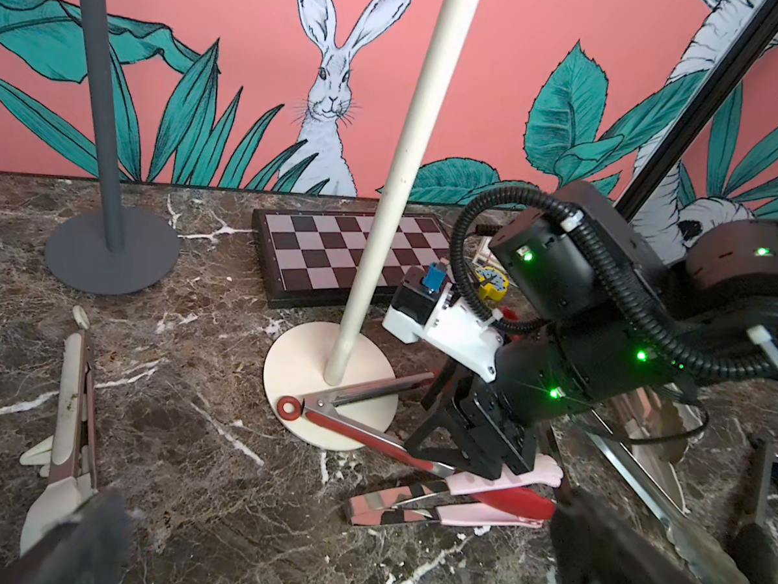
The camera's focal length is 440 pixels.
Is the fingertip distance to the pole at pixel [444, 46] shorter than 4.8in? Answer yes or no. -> No
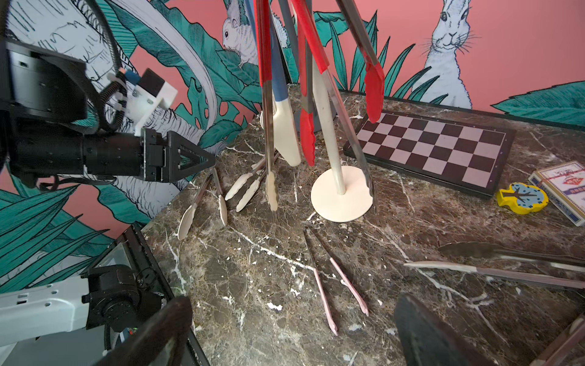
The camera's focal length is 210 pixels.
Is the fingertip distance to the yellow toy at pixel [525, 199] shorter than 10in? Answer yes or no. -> No
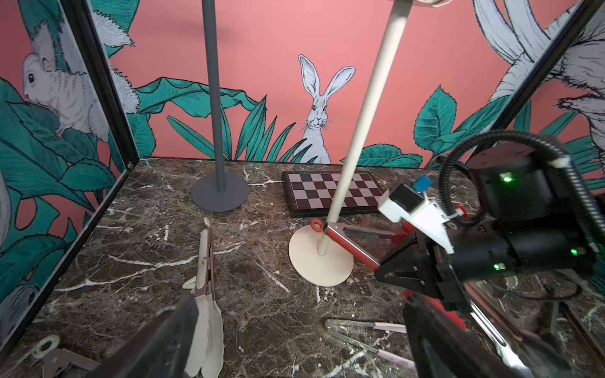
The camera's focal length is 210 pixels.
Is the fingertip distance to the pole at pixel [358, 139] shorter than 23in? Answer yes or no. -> Yes
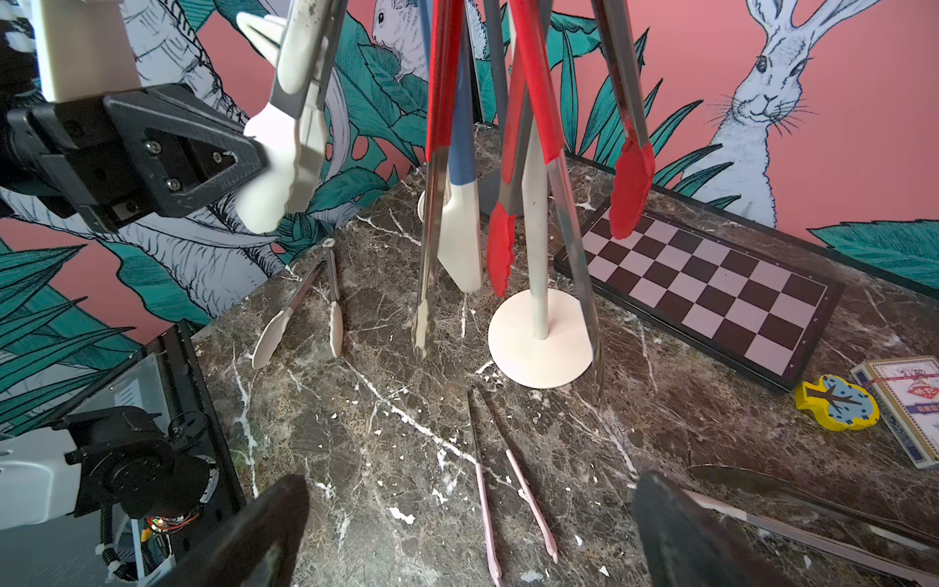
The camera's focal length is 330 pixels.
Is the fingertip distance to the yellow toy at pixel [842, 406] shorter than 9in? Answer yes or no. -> No
